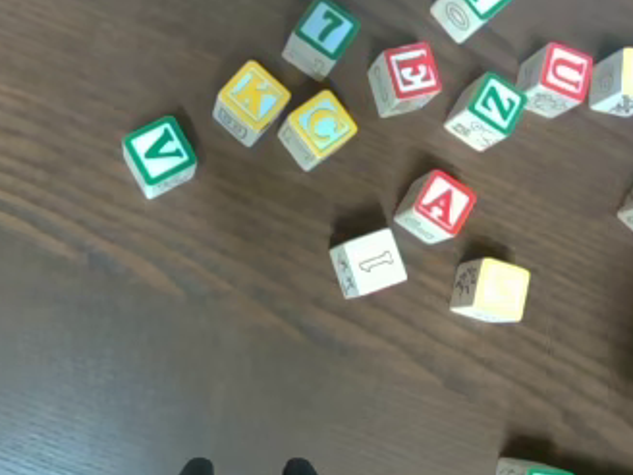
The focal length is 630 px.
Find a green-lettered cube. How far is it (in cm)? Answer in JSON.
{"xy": [157, 153], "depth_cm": 33.1}
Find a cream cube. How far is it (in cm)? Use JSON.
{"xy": [367, 263], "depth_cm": 34.2}
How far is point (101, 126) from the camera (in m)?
0.359
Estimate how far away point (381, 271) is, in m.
0.342
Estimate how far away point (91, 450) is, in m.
0.339
